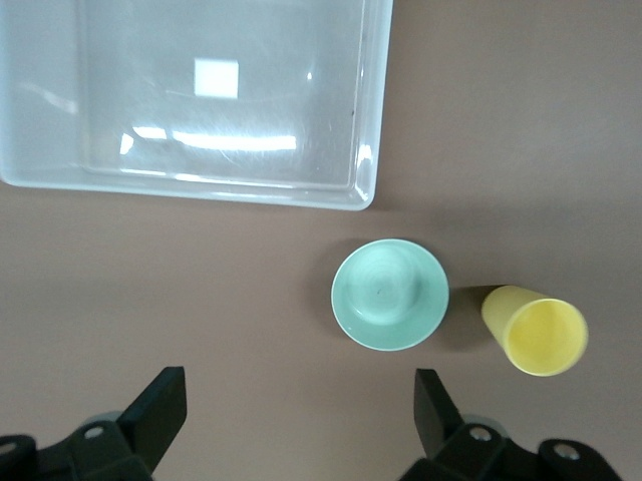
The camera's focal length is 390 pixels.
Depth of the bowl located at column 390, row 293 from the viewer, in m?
I'd say 0.441 m.
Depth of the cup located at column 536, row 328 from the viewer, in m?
I'd say 0.411 m.
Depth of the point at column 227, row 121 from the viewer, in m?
I'd say 0.409 m.
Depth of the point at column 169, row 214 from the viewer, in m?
I'd say 0.427 m.
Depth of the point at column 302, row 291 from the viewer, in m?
I'd say 0.441 m.
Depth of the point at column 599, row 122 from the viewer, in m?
I'd say 0.405 m.
